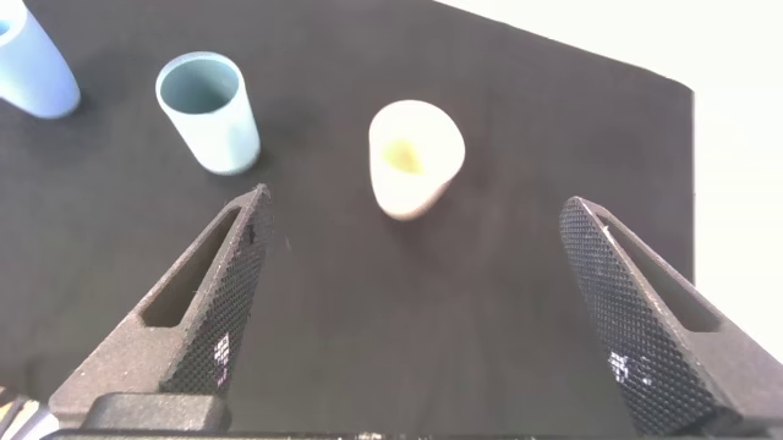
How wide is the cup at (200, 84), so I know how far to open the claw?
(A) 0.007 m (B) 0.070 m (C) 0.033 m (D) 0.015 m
(B) 0.070 m

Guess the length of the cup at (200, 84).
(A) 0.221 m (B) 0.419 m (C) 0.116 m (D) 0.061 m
(C) 0.116 m

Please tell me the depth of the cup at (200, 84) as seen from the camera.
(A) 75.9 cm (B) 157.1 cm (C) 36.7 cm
(C) 36.7 cm

